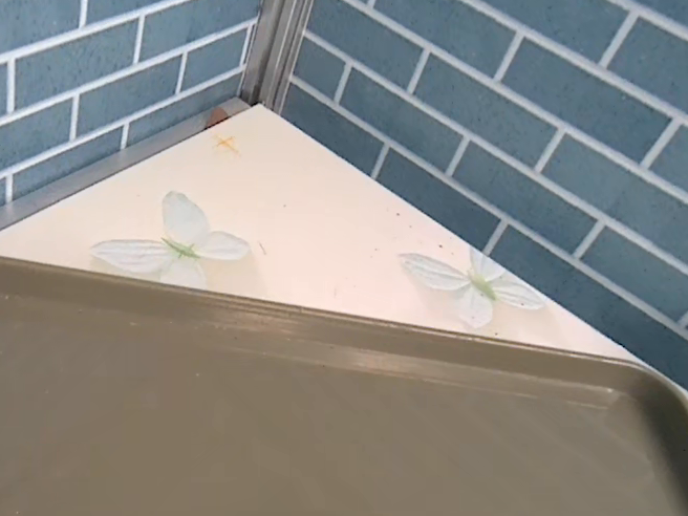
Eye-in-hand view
nearer of the surface at <263, 351> and the surface at <288, 142>: the surface at <263, 351>
the surface at <43, 105> depth from viewpoint: 19.1 inches
camera range to the surface at <87, 196>: 19.0 inches
closest between the surface at <110, 76> and the surface at <280, 142>: the surface at <110, 76>
real distance the surface at <43, 105> to the surface at <288, 142>: 8.3 inches
distance camera to the surface at <195, 259>: 18.9 inches
